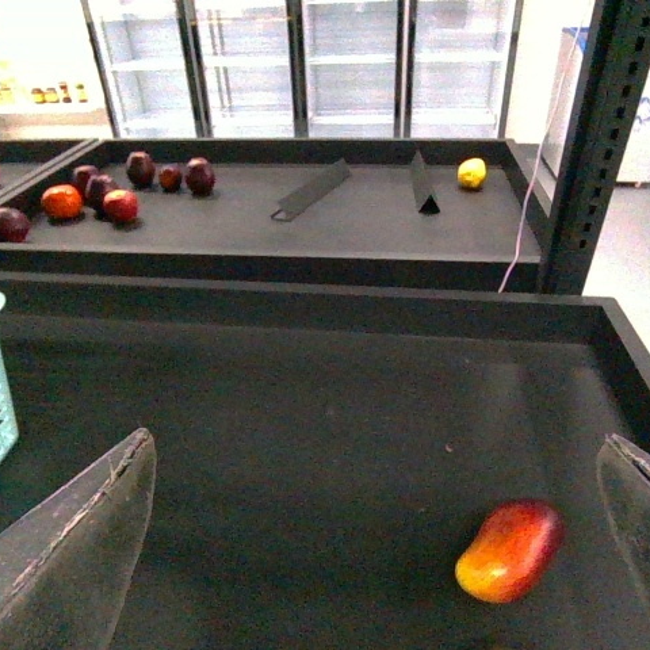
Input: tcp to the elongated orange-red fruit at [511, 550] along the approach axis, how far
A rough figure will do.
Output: 23 cm
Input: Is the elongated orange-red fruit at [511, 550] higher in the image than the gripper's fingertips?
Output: no
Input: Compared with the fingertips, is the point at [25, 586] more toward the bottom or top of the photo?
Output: bottom
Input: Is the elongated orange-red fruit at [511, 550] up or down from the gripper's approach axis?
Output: down
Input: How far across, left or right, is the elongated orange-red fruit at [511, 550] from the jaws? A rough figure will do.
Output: right by 14 cm
